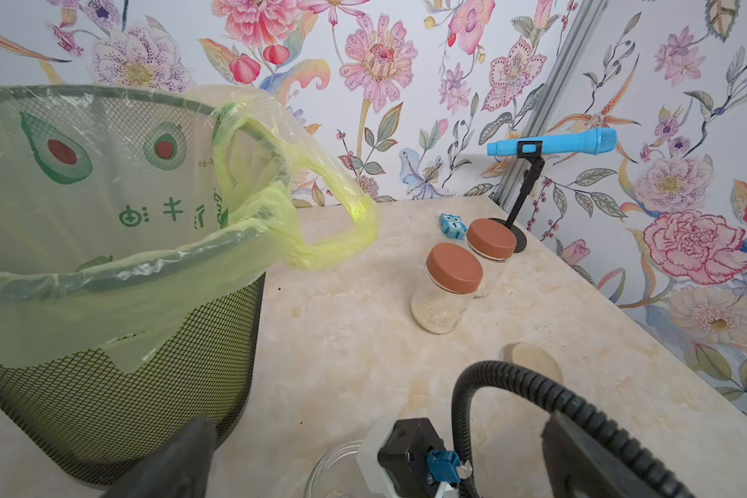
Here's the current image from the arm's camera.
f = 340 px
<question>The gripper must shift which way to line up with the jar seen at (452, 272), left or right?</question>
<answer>Right, no doubt.</answer>
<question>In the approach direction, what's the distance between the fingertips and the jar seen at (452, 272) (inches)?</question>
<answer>13.1 in or so.</answer>
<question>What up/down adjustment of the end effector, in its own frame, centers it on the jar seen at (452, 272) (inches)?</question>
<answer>Move the gripper 6.0 in down.</answer>
